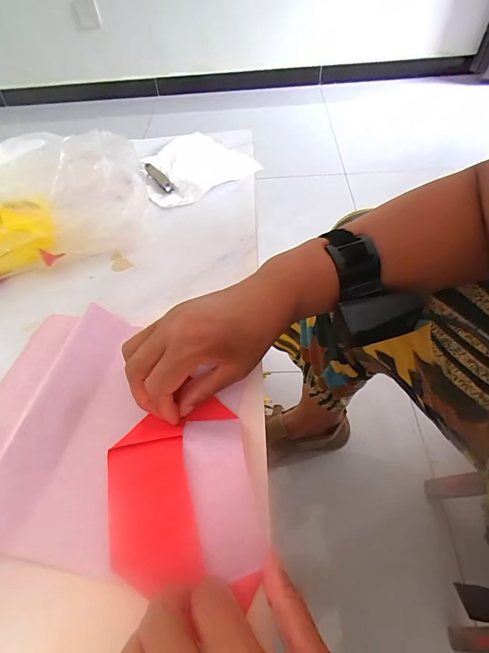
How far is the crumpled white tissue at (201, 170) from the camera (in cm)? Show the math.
Endpoints: (150, 200), (249, 155)
Physical size ≈ 14.7 cm
Apparent size = √((249 - 150)² + (200 - 155)²) = 109 px
Focal length ≈ 360 px
Distance = focal length · physical size / apparent size = 360 · 14.7 / 109 = 48.6 cm
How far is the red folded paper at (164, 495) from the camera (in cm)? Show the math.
Endpoints: (146, 416), (246, 611)
Physical size ≈ 15.0 cm
Apparent size = √((246 - 146)² + (611 - 416)²) = 219 px
Distance = focal length · physical size / apparent size = 360 · 15.0 / 219 = 24.7 cm
